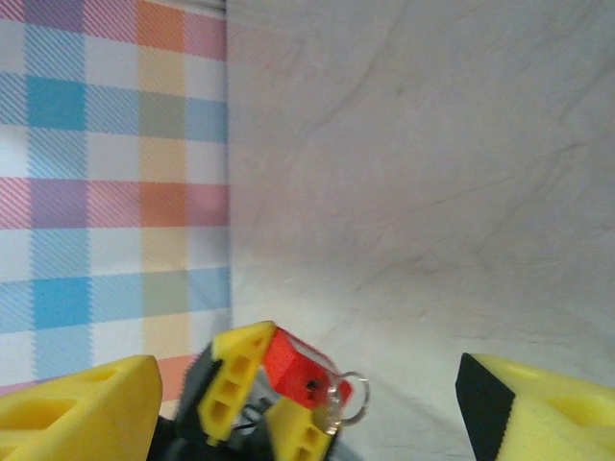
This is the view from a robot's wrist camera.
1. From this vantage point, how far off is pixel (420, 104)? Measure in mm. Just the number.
297
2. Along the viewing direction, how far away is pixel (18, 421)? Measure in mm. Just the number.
68
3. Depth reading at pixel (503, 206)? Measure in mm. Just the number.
237
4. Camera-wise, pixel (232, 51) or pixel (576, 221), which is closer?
pixel (576, 221)
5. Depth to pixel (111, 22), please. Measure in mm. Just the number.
691
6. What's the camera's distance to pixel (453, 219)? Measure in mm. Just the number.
272
